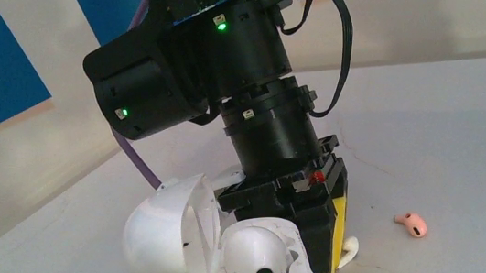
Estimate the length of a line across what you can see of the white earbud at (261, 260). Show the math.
Physical size ≈ 1.3 cm
Edge pixels: (223, 263), (287, 259)
Size in pixels = sqrt((287 - 223)^2 + (263 - 259)^2) = 64 px
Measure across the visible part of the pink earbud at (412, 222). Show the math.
Physical size ≈ 2.4 cm
Edge pixels: (402, 214), (426, 234)
Size in pixels = sqrt((426 - 402)^2 + (234 - 214)^2) = 31 px
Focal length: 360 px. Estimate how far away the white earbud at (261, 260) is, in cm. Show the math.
Depth = focal length * physical size / size in pixels = 360 * 1.3 / 64 = 7.3 cm
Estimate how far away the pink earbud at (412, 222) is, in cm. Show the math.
Depth = focal length * physical size / size in pixels = 360 * 2.4 / 31 = 27.9 cm
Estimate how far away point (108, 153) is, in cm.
66.9
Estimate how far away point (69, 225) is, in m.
0.479
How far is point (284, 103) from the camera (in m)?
0.227
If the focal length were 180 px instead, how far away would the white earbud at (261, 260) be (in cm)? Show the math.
Depth = focal length * physical size / size in pixels = 180 * 1.3 / 64 = 3.7 cm
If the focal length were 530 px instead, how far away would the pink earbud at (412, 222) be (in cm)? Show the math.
Depth = focal length * physical size / size in pixels = 530 * 2.4 / 31 = 41.0 cm
